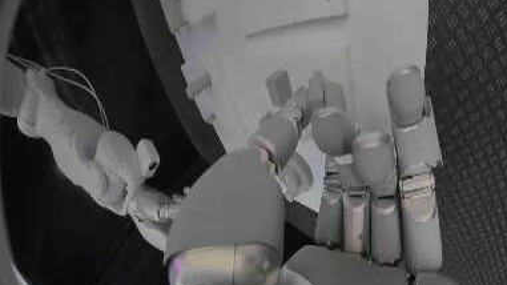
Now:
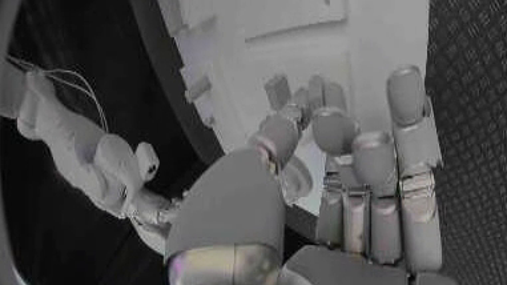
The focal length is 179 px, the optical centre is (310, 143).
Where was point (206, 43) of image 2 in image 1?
[207, 39]
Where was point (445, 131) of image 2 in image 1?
[444, 127]
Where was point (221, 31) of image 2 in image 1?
[222, 27]
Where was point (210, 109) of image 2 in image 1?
[211, 106]
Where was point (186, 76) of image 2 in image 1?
[187, 73]
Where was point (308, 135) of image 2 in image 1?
[308, 133]
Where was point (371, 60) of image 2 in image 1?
[371, 56]
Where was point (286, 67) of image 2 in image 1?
[287, 63]
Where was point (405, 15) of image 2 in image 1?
[404, 11]
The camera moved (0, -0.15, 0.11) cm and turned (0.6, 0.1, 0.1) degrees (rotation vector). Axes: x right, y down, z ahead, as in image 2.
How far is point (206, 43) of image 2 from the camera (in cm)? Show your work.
In image 1: (207, 39)
Lens distortion: too large to triangulate
Estimated depth ≈ 20.4 cm
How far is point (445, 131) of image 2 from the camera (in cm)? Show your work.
In image 1: (444, 127)
Lens distortion: too large to triangulate
Estimated depth ≈ 11.0 cm
